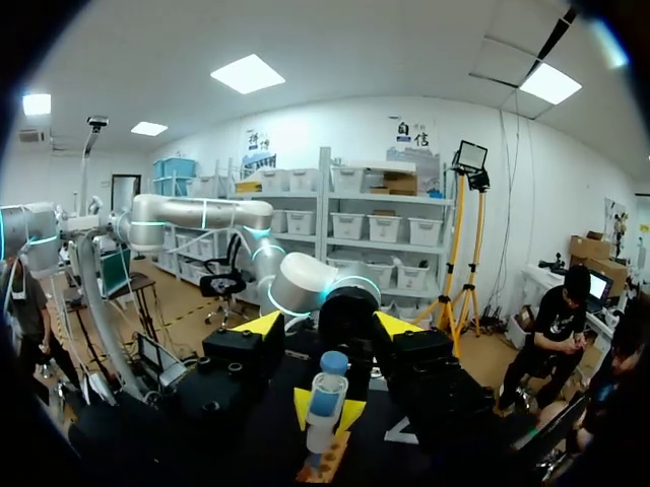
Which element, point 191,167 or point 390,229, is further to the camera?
point 191,167

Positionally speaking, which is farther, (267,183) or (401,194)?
(267,183)

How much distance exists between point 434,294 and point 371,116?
79.81 inches

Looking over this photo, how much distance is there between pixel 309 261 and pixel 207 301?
8.706 ft

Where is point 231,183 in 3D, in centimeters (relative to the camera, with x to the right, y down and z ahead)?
(-116.4, -63.5, 230.8)

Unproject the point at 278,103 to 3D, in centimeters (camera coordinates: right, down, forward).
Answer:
(-67.4, -177.9, 242.8)

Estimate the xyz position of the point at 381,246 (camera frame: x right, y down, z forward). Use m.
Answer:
(0.448, 0.081, 1.803)

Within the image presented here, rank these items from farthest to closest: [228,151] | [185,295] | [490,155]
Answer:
1. [228,151]
2. [185,295]
3. [490,155]

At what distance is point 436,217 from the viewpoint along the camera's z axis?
2027mm

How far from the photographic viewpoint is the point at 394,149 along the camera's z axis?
214.1cm

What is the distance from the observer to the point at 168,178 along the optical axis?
268.1 cm

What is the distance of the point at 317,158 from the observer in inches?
95.44

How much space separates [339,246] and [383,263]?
1.964 feet

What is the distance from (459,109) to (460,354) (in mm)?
2634

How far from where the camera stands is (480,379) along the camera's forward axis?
44.57 inches

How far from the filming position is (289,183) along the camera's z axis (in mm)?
2108

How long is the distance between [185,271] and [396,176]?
3271 mm

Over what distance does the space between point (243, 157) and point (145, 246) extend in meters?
2.658

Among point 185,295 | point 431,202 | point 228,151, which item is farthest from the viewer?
point 228,151

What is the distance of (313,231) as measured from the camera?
81.43 inches

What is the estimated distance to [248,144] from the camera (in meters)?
2.715

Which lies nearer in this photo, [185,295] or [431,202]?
[431,202]

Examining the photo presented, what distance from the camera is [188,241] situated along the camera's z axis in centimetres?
268.4
